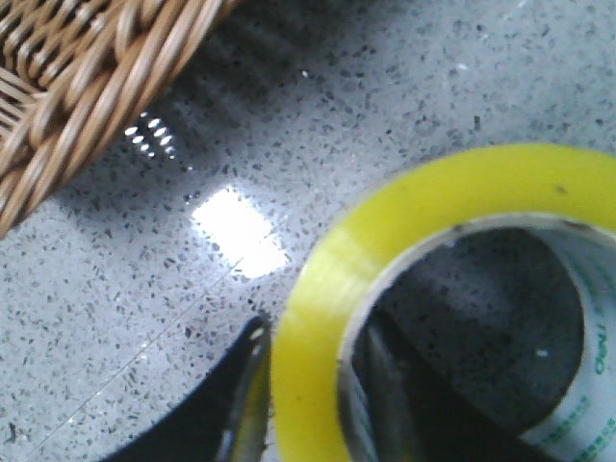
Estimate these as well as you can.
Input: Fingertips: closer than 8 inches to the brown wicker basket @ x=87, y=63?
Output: yep
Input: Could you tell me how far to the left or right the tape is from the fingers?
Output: right by 2.0 inches
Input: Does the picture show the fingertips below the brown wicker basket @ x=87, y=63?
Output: yep
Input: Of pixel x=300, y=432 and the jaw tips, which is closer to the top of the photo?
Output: the jaw tips
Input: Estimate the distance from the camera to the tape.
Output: roughly 4.0 inches
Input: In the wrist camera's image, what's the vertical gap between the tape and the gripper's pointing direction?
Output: up by 1.6 inches
